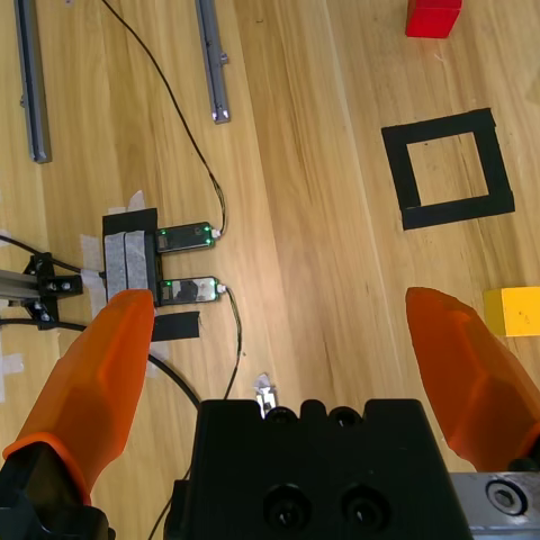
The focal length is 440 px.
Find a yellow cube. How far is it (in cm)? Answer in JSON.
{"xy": [516, 309], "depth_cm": 35.4}
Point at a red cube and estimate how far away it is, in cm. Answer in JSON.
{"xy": [432, 17], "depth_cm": 40.3}
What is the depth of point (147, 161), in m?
0.439
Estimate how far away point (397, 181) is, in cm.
41.4
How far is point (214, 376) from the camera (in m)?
0.410
